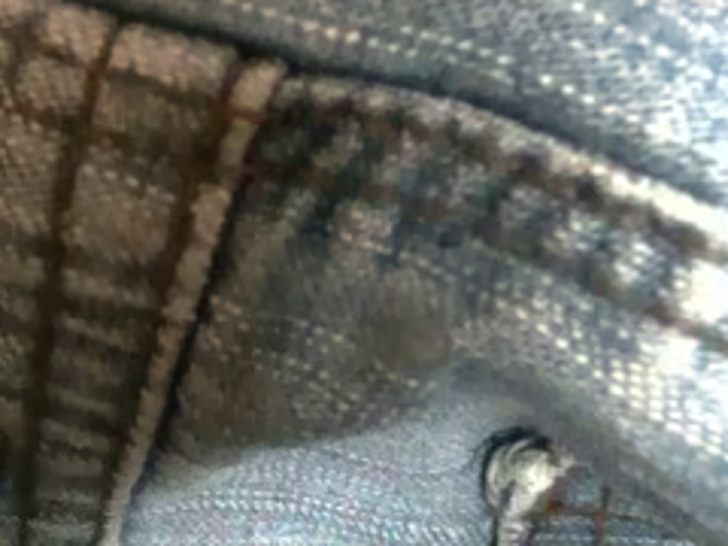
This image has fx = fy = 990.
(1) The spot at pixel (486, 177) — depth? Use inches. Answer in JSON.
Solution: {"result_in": 2.9}
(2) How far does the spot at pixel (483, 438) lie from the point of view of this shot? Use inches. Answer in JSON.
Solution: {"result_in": 3.7}
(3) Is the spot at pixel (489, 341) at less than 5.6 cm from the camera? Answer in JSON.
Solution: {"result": false}
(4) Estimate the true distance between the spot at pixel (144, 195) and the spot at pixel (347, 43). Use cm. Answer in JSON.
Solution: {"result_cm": 2.0}
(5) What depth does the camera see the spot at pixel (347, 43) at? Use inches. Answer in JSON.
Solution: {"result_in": 2.9}
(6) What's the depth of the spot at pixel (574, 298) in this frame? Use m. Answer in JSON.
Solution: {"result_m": 0.075}
